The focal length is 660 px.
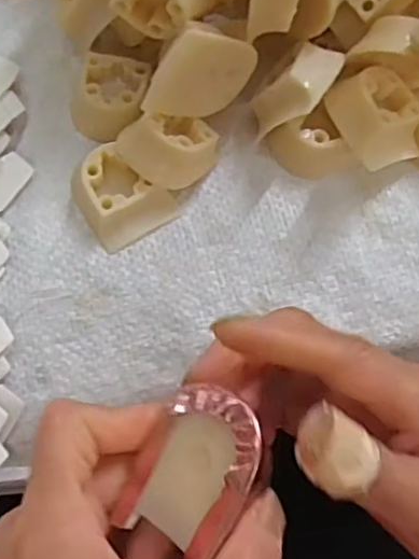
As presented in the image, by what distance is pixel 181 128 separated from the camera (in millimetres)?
297

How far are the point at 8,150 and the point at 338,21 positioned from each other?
0.157 metres

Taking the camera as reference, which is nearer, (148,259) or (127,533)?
(127,533)

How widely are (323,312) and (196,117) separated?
0.101 metres

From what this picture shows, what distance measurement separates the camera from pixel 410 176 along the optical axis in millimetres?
316

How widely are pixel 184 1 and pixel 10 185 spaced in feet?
0.348

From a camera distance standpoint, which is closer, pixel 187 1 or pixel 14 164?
pixel 187 1

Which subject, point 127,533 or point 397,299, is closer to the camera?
point 127,533

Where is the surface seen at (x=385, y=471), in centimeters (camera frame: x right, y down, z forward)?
(5.3, 5.9, 20.9)

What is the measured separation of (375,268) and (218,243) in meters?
0.070

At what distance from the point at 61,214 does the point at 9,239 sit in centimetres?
2.6

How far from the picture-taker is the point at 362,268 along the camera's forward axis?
30.1 cm

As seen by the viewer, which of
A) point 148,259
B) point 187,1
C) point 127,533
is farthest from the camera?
point 148,259

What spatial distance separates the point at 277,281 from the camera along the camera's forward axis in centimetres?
29.5

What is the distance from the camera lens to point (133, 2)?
271 millimetres

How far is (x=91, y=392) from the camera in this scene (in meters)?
0.270

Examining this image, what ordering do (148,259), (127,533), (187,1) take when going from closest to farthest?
(127,533) < (187,1) < (148,259)

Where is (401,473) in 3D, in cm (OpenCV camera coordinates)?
(5.8, 5.9, 20.9)

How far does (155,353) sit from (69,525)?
0.106 meters

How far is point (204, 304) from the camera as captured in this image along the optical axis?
287 millimetres

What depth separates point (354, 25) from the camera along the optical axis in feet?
0.983

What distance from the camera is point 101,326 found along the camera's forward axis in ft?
0.916

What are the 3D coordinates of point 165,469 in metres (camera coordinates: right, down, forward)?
(-0.014, 0.059, 0.205)
